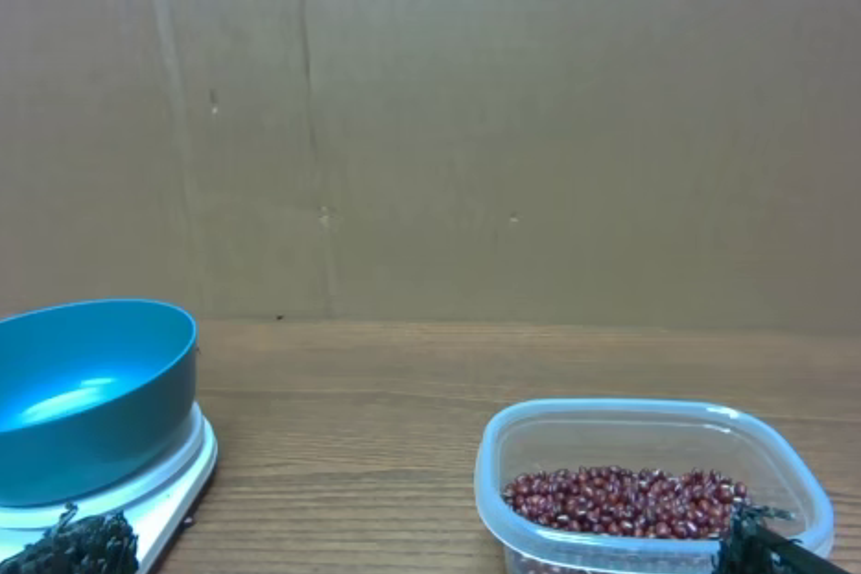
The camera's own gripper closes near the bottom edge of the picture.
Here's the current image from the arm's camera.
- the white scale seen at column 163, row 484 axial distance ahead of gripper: 21.5 cm
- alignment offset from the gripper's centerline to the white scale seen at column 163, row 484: left 16.2 cm, down 16.3 cm
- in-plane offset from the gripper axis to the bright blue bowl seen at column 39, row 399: left 27.3 cm, down 14.4 cm
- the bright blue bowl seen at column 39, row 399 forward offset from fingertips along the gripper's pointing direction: 28.1 cm
